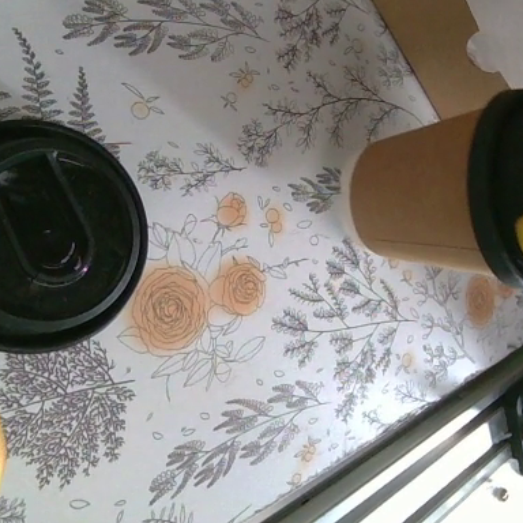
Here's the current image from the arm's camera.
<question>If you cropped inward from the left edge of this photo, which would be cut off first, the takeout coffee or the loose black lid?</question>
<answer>the loose black lid</answer>
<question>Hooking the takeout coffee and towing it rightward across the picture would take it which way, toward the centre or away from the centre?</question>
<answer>away from the centre</answer>
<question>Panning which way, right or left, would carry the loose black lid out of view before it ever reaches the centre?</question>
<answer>right</answer>
